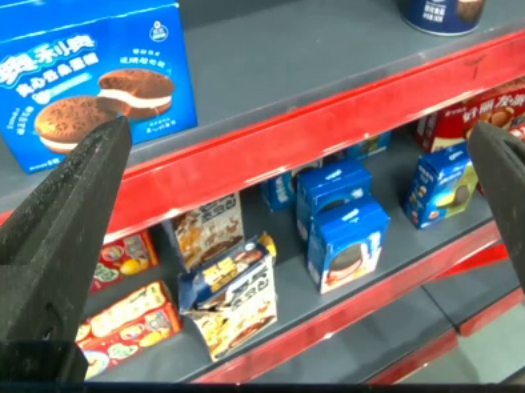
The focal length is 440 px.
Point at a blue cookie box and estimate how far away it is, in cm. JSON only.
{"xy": [337, 181], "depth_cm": 61.6}
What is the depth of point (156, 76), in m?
0.248
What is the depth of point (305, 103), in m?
0.306
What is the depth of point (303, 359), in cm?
92.2
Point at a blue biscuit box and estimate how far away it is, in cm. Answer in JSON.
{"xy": [444, 177], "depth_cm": 63.6}
